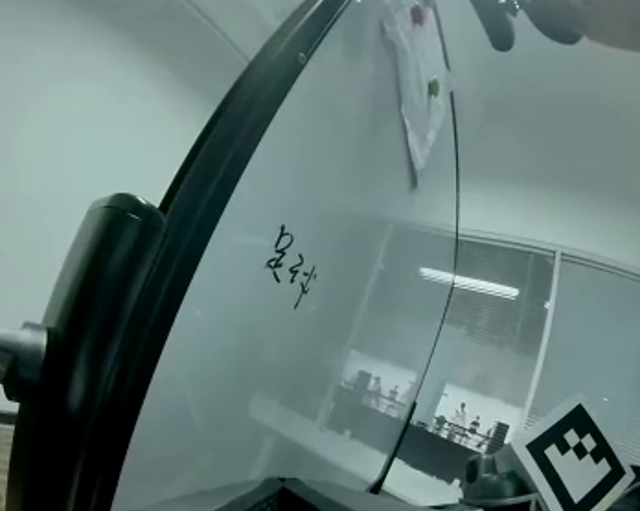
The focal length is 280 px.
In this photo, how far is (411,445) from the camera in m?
1.45

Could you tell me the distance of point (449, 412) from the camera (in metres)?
1.49

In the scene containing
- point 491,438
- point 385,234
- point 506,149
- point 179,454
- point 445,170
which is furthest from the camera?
point 506,149

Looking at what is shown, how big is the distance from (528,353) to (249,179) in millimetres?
1968

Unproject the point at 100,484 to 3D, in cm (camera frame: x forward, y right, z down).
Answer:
(5.8, -8.0, 7.9)

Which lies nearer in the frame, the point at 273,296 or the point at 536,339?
the point at 273,296

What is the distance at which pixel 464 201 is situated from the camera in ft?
7.10

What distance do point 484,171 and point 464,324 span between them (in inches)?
50.04

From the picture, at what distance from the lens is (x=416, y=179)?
0.36 meters

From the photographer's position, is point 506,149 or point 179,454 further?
point 506,149

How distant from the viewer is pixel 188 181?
3.80 inches

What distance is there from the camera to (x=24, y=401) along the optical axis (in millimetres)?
46

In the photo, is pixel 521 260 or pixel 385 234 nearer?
pixel 385 234

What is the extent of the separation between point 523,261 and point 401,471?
1.59m

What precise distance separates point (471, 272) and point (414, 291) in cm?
165.4

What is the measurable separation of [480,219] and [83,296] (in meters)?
2.35

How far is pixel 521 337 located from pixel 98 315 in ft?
6.67

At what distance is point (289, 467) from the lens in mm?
196

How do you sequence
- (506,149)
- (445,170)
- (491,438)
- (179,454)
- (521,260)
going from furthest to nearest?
1. (506,149)
2. (521,260)
3. (491,438)
4. (445,170)
5. (179,454)

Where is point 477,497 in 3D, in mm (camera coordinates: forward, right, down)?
(126, 112, 146)

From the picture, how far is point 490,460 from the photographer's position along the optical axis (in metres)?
0.14

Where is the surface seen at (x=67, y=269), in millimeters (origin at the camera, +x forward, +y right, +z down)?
(65, -76, -1)

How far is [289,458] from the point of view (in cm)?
19.2
